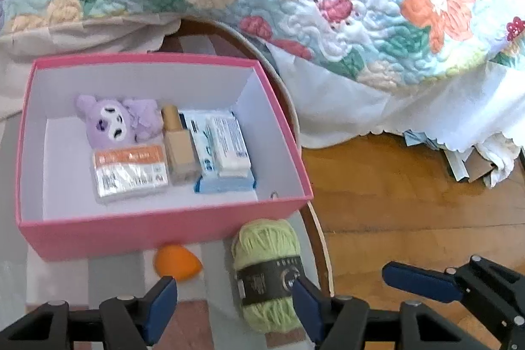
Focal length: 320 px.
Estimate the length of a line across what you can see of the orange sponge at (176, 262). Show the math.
Actual size ~ 5.4 cm
Edges: (154, 257), (202, 269)
Size in pixels = sqrt((202 - 154)**2 + (269 - 257)**2) = 49 px
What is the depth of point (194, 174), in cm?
38.1
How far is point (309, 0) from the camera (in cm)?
29.0
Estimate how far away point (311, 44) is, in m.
0.344
